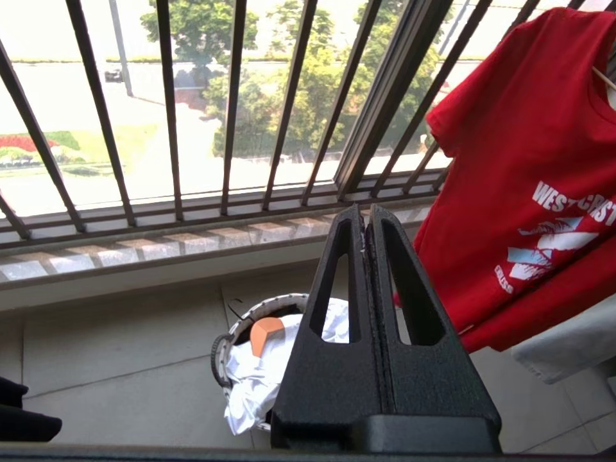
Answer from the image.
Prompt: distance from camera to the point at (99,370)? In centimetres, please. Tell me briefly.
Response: Relative to the camera, the point at (99,370) sits at a depth of 123.9 cm.

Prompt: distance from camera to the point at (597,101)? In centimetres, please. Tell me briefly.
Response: Relative to the camera, the point at (597,101) sits at a depth of 49.4 cm.

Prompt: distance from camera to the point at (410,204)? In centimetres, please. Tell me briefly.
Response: Relative to the camera, the point at (410,204) sits at a depth of 144.2 cm.

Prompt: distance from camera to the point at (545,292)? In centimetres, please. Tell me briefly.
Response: Relative to the camera, the point at (545,292) sits at a depth of 61.6 cm.

